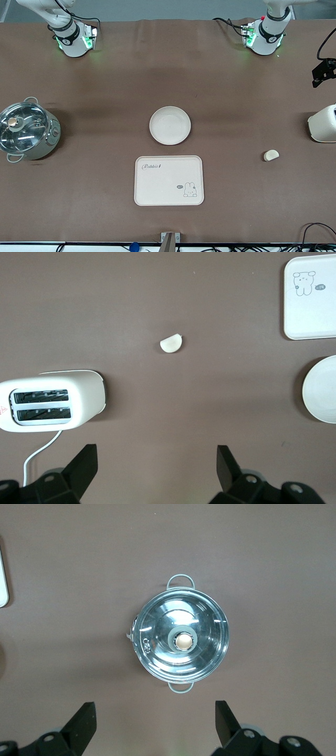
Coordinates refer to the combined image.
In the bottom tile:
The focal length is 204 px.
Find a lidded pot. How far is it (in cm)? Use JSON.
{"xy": [180, 640], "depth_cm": 45.7}
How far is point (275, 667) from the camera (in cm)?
66.5
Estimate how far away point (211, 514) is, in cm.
59.4
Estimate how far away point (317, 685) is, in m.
0.68
